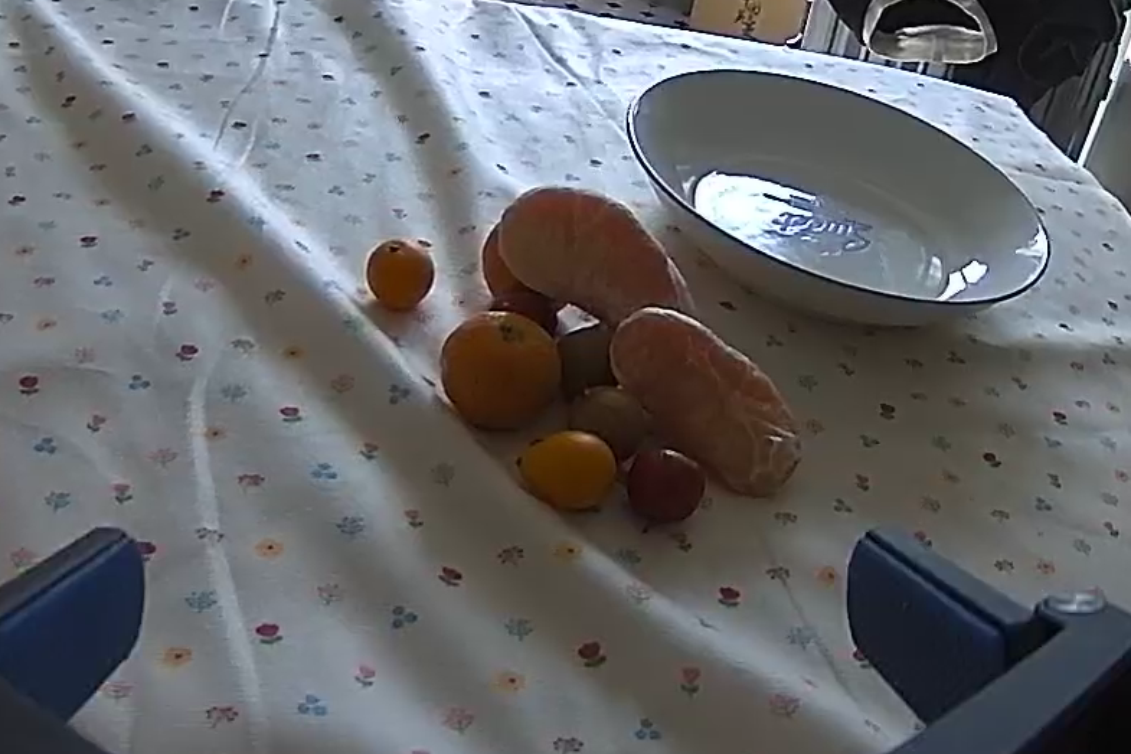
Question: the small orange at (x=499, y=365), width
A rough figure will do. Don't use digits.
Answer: thirty-eight millimetres

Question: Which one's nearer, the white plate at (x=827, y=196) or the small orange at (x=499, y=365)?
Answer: the small orange

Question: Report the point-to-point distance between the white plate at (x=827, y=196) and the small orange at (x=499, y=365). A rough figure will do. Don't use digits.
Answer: two hundred fifty-one millimetres

